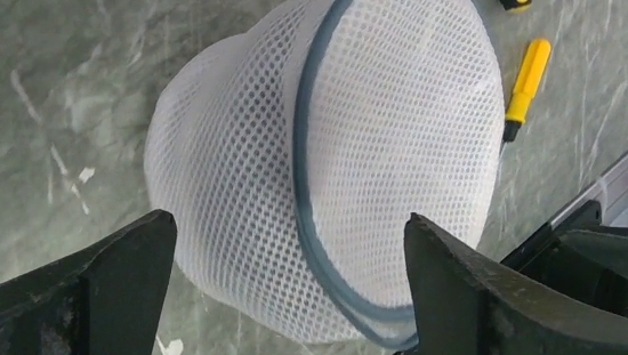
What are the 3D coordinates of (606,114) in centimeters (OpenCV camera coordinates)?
(33.1, -7.1, 55.5)

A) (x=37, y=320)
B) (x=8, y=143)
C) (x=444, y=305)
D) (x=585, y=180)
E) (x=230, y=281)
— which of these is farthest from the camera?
(x=585, y=180)

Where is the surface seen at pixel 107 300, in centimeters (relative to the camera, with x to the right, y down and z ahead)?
(-4.2, 2.5, 9.9)

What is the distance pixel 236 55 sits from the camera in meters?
0.213

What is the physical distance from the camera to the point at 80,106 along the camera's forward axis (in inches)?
10.08

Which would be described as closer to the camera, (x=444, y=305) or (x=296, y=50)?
(x=444, y=305)

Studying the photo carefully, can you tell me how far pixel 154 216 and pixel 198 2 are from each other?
18.4 cm

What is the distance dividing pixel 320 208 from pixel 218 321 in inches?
6.83

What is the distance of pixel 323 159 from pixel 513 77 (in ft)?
1.073

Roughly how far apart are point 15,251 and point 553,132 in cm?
47.7

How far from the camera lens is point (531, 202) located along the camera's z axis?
50.1 cm

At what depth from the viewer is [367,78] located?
20.0cm

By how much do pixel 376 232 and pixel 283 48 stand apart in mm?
89

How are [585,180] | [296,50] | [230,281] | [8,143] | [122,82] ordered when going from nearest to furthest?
[296,50] < [230,281] < [8,143] < [122,82] < [585,180]

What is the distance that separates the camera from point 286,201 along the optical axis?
188 mm

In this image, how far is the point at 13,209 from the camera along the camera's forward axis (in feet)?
0.813

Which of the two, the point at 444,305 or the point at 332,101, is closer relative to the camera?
the point at 444,305

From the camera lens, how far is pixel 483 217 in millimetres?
277

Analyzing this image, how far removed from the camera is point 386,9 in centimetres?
19.7

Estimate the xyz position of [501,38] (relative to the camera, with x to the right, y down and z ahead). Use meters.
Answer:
(0.165, -0.123, 0.431)

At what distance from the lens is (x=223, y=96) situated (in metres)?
0.201

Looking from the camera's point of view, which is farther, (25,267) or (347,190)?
(25,267)

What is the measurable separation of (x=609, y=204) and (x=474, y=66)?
0.447 m
